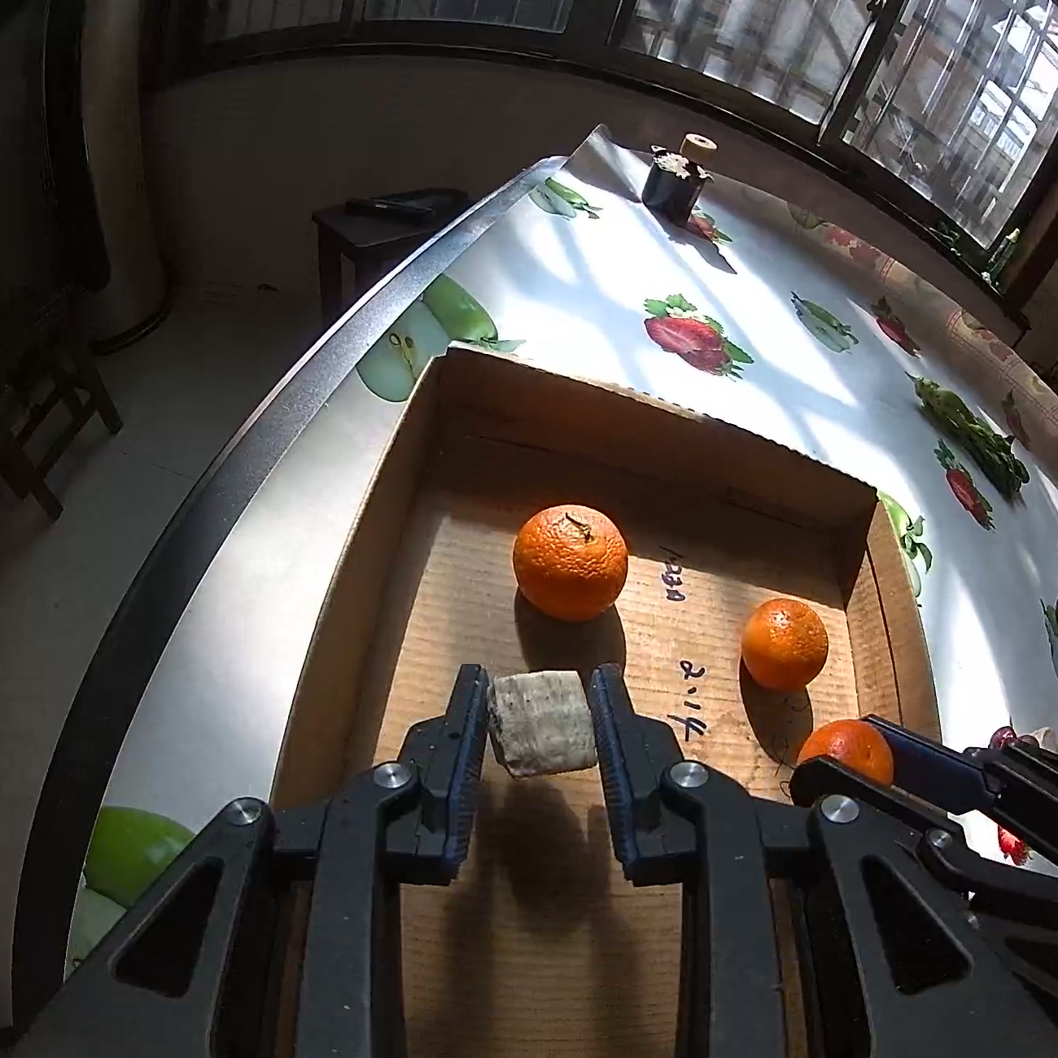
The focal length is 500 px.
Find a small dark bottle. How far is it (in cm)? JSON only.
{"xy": [675, 177], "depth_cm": 38.0}
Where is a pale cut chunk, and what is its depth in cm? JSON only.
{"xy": [540, 725], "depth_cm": 11.0}
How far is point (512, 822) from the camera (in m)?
0.126
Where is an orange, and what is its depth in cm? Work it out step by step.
Location: (572, 556)
Edge pixels: (570, 504), (570, 620)
Apparent size = 620 - 504 = 116 px
Physical size ≈ 3.5 cm
Depth = focal length * physical size / apparent size = 500 * 3.5 / 116 = 15.1 cm
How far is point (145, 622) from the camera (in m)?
0.125
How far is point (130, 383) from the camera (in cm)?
104.7
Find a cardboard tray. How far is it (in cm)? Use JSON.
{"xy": [540, 953], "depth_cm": 10.6}
